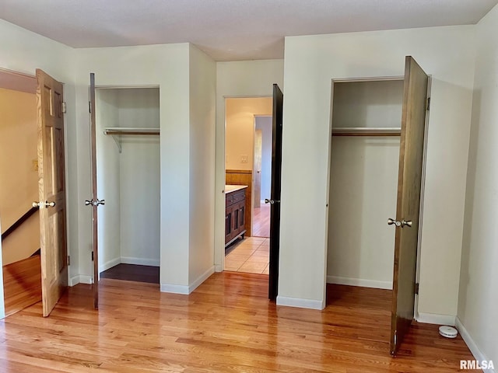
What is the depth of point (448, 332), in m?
3.049
